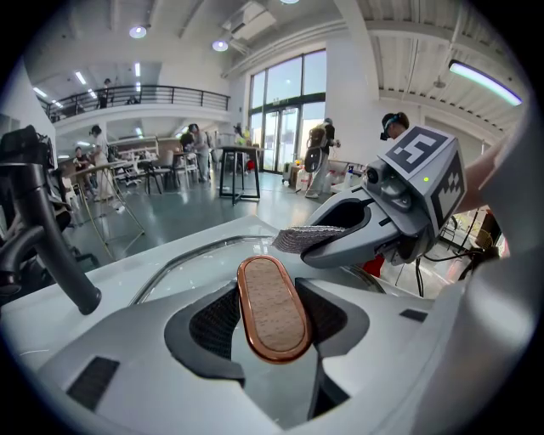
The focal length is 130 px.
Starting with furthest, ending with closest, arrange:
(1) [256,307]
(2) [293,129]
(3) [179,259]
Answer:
1. (2) [293,129]
2. (3) [179,259]
3. (1) [256,307]

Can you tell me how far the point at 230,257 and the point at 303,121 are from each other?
14.762 feet

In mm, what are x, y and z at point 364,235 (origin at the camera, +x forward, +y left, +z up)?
(101, -88, -19)

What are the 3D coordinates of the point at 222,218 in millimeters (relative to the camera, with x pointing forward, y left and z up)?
(1336, 496, -41)

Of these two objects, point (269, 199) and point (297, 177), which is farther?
point (297, 177)

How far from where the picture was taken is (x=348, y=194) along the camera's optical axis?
15.0 centimetres

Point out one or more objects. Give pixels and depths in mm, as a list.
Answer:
- lid handle (272, 310): 70 mm

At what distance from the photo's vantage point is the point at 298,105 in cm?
324.0

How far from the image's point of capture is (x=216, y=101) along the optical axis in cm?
436.6

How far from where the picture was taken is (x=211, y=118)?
4.498 meters

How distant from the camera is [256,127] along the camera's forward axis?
4.595 m

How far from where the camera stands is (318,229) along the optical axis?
12.3 cm

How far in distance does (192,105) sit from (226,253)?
6364mm

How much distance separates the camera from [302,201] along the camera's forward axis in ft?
6.867

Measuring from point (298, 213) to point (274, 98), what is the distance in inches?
182.49

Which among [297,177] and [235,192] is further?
[297,177]

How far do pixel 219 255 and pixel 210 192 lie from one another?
223.9 centimetres

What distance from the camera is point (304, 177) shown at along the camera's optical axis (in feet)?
8.716
